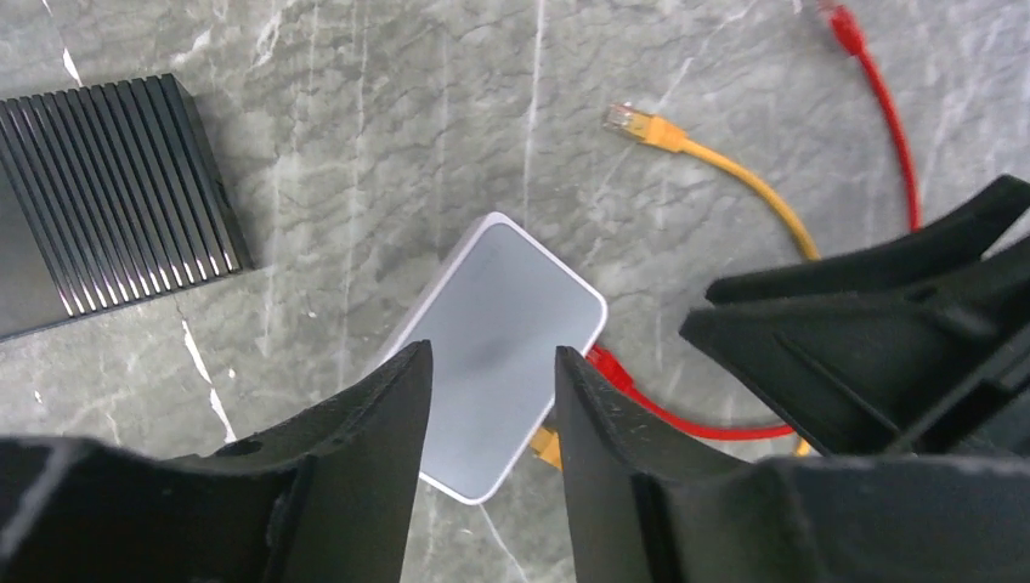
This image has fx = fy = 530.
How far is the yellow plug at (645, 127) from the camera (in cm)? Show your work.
Actual size ≈ 4.3 cm
Opposite edges: (606, 112), (685, 143)
Apparent size = sqrt((685 - 606)^2 + (143 - 112)^2) = 85 px
Distance from the camera = focal length * actual size / apparent size = 530 * 4.3 / 85 = 26.8 cm
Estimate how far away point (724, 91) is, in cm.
27.4
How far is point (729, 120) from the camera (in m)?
0.276
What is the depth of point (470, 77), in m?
0.224
